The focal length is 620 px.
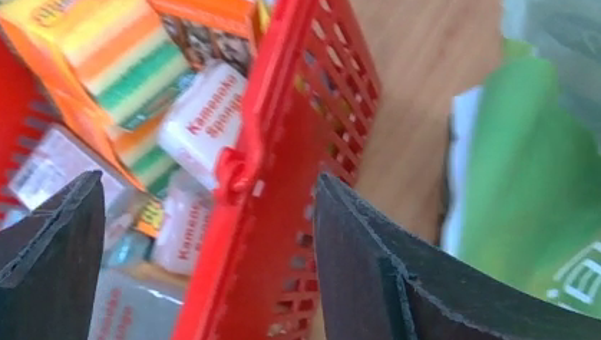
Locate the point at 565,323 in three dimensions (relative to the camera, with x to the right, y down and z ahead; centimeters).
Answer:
(2.9, 1.7, 7.6)

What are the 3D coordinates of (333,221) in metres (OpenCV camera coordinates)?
(0.006, 0.010, 0.129)

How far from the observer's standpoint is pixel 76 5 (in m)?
0.40

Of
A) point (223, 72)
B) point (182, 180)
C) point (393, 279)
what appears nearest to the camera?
point (393, 279)

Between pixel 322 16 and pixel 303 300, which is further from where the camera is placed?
pixel 303 300

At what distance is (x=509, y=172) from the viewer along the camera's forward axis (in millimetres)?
250

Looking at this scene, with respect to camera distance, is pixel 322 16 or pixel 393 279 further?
pixel 322 16

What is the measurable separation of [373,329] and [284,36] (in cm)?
19.5

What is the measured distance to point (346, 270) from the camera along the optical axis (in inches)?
4.60

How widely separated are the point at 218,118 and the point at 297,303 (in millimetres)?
140

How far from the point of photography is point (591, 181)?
268 mm

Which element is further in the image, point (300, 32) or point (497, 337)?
point (300, 32)

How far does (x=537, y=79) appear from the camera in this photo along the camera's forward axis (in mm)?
245

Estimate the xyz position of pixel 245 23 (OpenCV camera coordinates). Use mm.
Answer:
(-34, -91, 377)

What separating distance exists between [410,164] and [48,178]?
0.29 m

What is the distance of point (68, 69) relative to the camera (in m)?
0.39

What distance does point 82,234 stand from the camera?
11.7 cm

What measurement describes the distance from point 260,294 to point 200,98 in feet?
0.41

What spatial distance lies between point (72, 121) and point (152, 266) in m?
0.15

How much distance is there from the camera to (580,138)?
0.848 feet

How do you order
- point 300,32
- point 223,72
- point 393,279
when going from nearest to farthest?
point 393,279
point 300,32
point 223,72

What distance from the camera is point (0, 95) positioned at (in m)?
0.48

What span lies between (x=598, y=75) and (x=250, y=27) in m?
0.20
